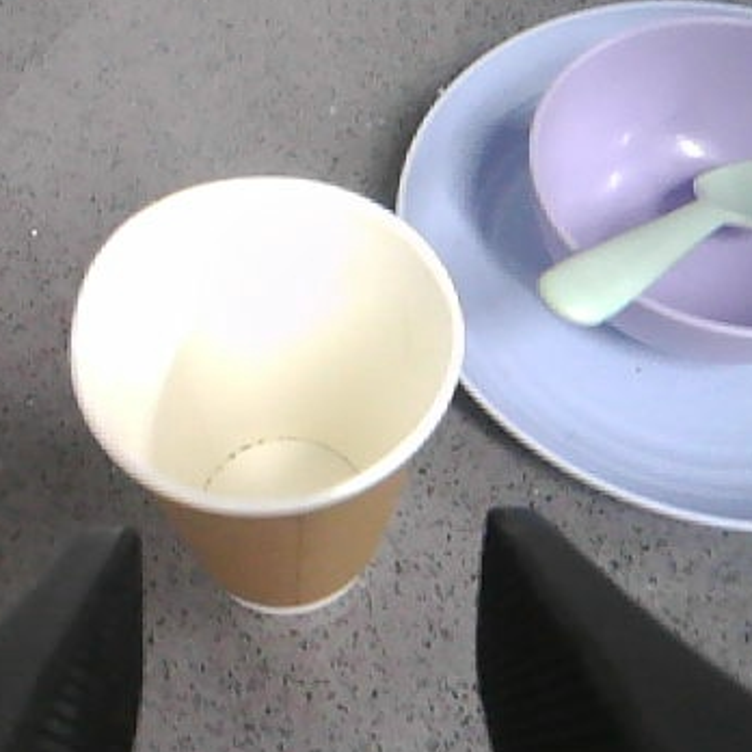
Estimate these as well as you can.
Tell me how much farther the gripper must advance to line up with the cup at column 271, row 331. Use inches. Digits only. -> 6.7
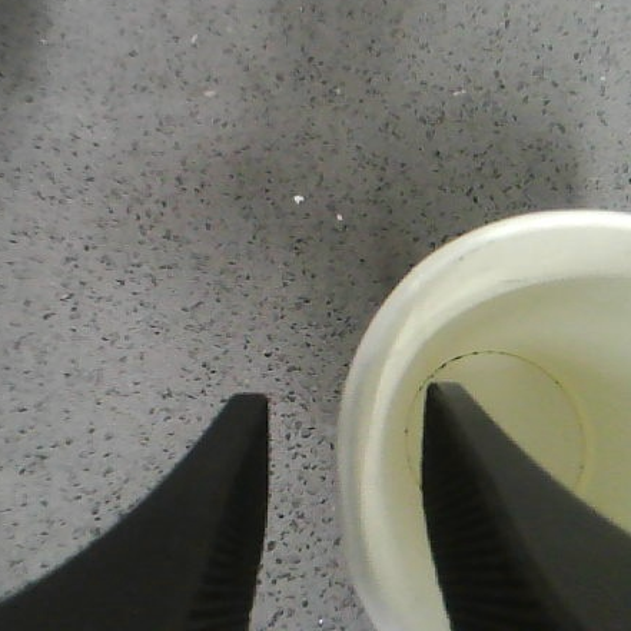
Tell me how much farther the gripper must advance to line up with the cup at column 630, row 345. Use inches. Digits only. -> 1.6
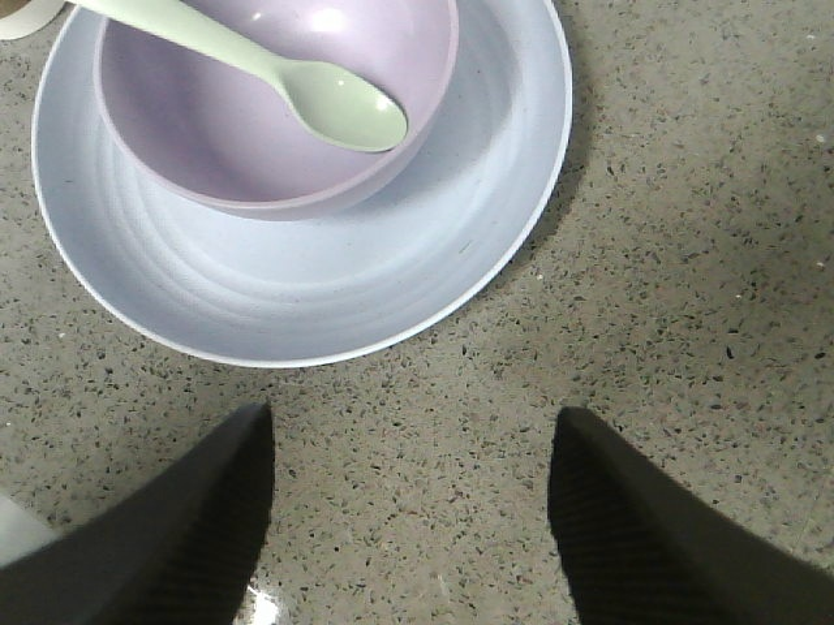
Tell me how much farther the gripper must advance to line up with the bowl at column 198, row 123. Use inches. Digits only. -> 6.9
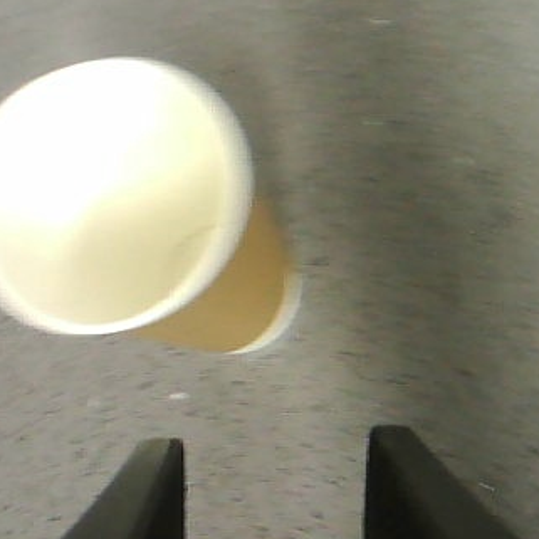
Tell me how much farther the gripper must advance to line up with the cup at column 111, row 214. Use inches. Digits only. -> 6.2
